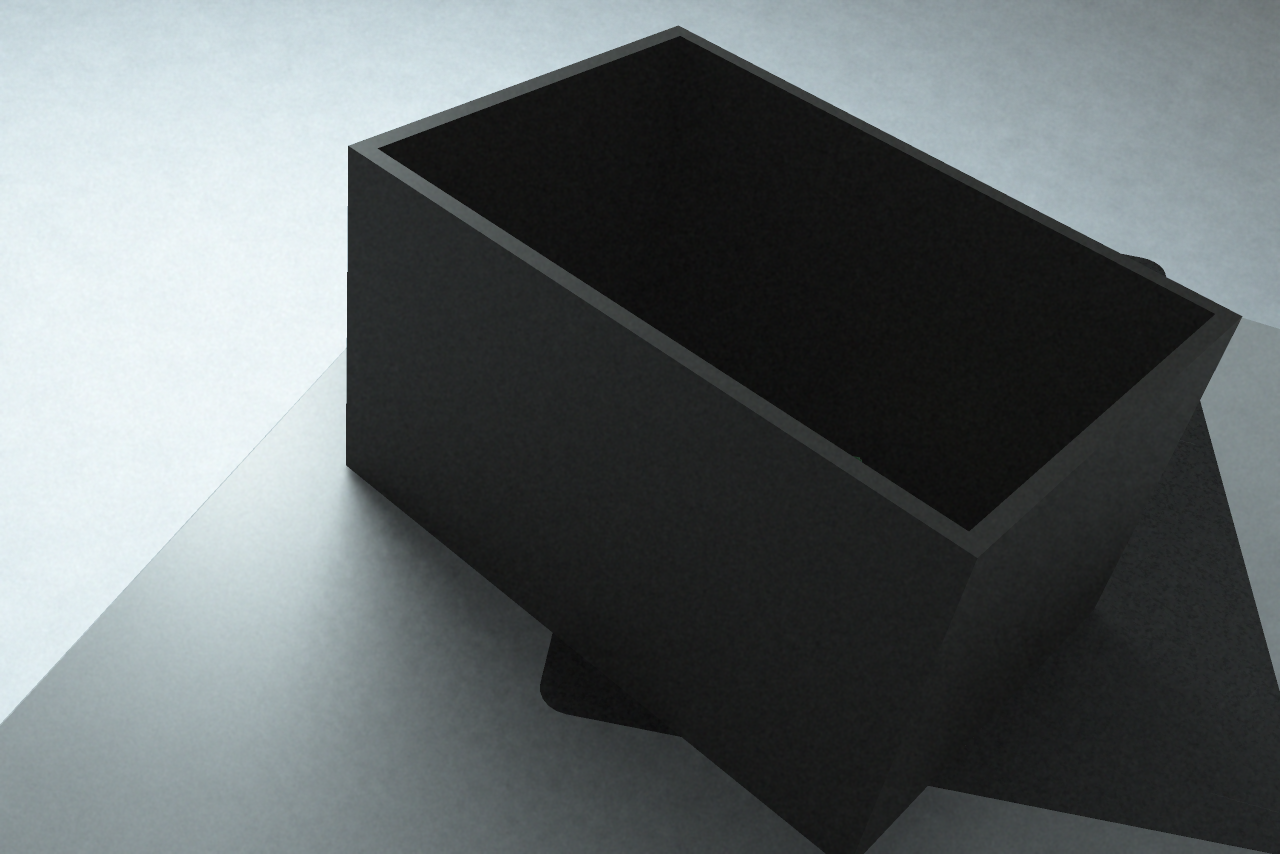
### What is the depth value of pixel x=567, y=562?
approx. 75.0cm

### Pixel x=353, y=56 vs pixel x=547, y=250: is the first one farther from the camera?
yes

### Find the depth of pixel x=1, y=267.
approx. 197.4cm

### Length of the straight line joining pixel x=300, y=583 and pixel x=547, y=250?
approx. 25.6cm

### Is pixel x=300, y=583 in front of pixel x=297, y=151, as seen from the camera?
yes

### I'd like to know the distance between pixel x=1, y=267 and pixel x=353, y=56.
approx. 83.9cm

